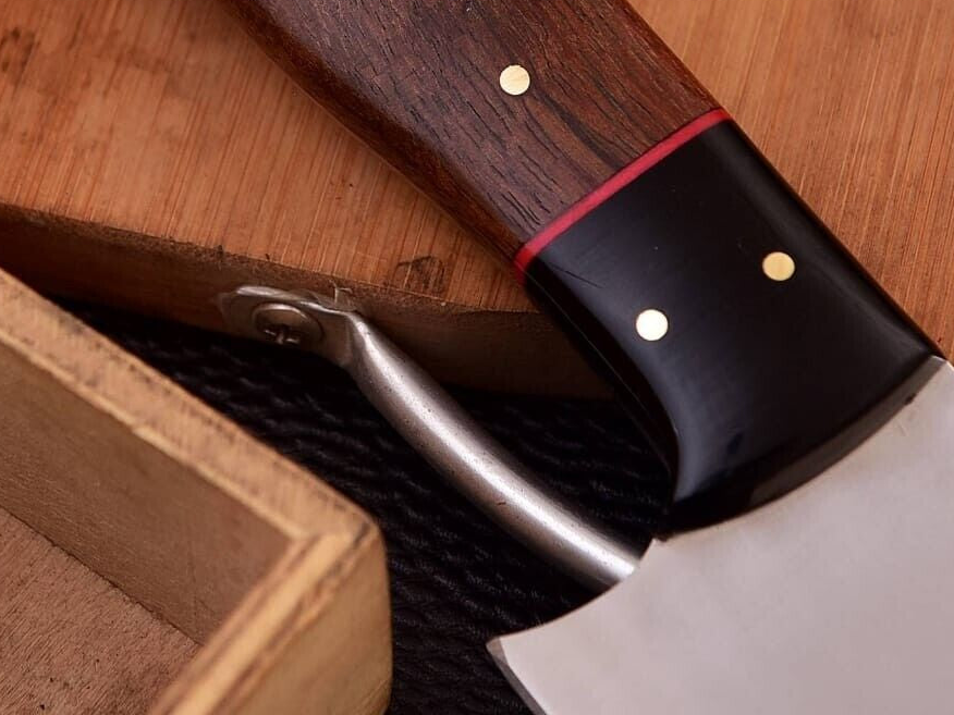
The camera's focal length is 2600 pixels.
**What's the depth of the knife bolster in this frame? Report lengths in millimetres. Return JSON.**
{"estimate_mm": 240}

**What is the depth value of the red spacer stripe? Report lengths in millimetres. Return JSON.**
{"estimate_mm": 243}

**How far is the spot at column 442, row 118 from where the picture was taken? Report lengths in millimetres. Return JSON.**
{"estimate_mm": 248}

